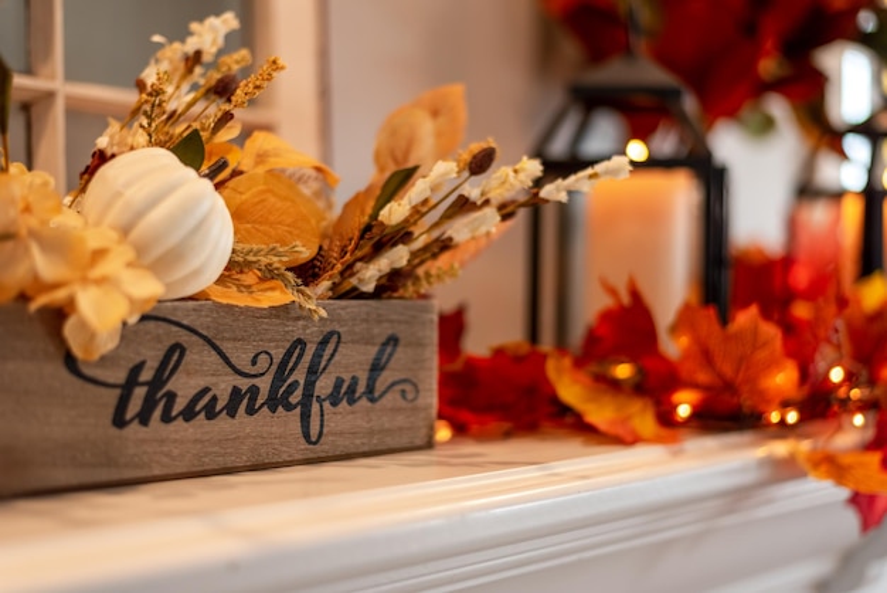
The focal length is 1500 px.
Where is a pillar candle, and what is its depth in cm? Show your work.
Position in the image: (645, 241)
Endpoints: (651, 169), (660, 345)
Apparent span = sqrt((660 - 651)^2 + (345 - 169)^2) = 176 px
Actual span ≈ 13.9 cm
Distance = focal length * actual span / apparent span = 1500 * 13.9 / 176 = 118.5 cm
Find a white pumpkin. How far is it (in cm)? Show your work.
Position in the image: (163, 217)
Endpoints: (105, 163), (221, 271)
Apparent span = sqrt((221 - 105)^2 + (271 - 163)^2) = 158 px
Actual span ≈ 7.6 cm
Distance = focal length * actual span / apparent span = 1500 * 7.6 / 158 = 72.2 cm
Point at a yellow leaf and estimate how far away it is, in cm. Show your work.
Position in the image: (605, 405)
Endpoints: (546, 368), (673, 441)
Apparent span = sqrt((673 - 546)^2 + (441 - 368)^2) = 146 px
Actual span ≈ 9.0 cm
Distance = focal length * actual span / apparent span = 1500 * 9.0 / 146 = 92.5 cm
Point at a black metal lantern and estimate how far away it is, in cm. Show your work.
Position in the image: (574, 155)
Endpoints: (566, 342), (659, 67)
Apparent span = sqrt((659 - 566)^2 + (342 - 67)^2) = 290 px
Actual span ≈ 21.3 cm
Distance = focal length * actual span / apparent span = 1500 * 21.3 / 290 = 110.2 cm
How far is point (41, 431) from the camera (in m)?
0.70
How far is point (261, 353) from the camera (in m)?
0.77
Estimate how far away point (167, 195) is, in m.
0.71
